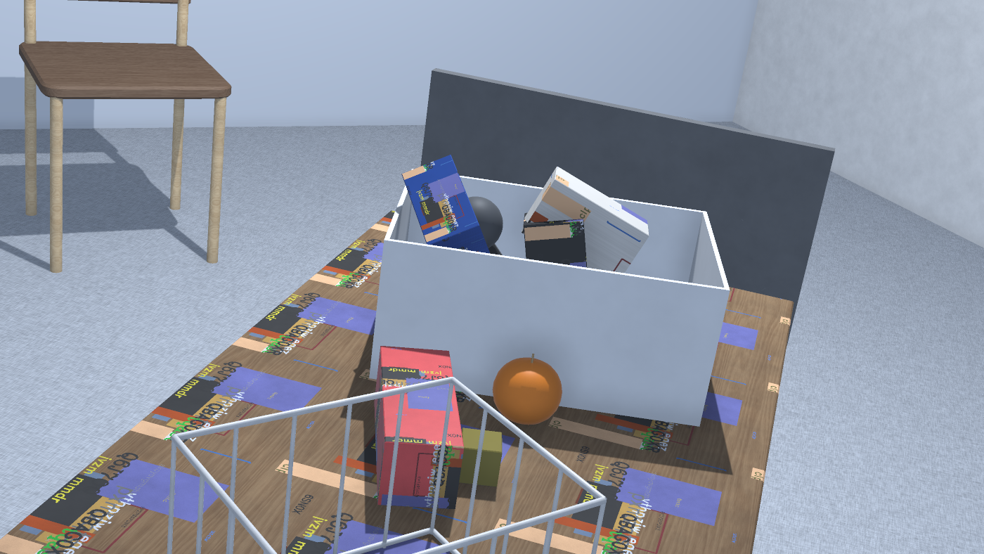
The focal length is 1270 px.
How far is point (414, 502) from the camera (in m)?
1.218
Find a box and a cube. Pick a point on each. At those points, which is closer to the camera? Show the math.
Box: at (443, 207), depth: about 143.1 cm
Cube: at (487, 458), depth: about 126.0 cm
Depths: 126.0 < 143.1
Closer: cube
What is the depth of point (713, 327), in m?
1.402
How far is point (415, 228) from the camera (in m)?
1.651
